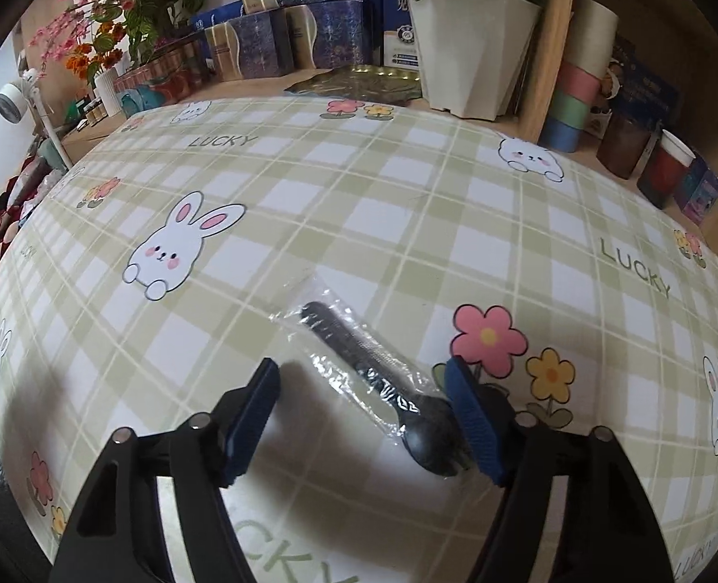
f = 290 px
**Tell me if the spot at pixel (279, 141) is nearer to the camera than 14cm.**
no

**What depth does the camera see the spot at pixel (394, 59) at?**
45.9cm

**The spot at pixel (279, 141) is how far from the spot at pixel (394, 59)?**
42.8cm

